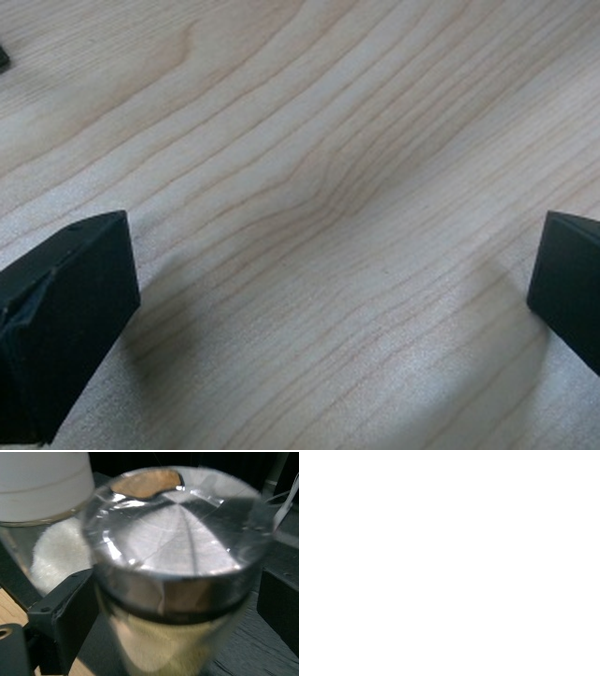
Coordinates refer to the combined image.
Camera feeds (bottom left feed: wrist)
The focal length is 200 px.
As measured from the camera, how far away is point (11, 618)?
0.39 m

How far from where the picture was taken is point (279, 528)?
1.51 m

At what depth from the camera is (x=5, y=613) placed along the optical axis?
0.40 meters

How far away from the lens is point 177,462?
62.80 inches

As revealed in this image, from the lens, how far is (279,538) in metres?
1.44

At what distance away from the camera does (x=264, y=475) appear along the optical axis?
1.80m

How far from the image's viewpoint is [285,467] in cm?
163.2

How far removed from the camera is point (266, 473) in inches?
70.51
